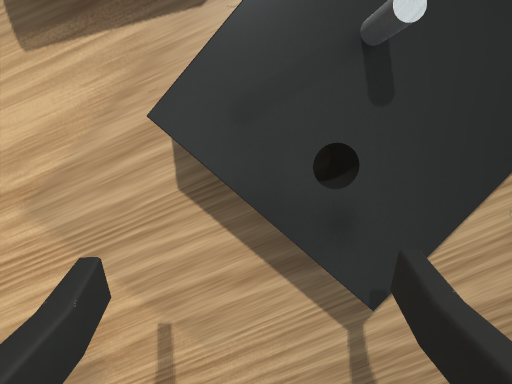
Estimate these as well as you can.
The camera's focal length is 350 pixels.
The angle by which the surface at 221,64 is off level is 0°.
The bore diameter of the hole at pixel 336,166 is 1.8 cm.
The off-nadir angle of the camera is 10°.
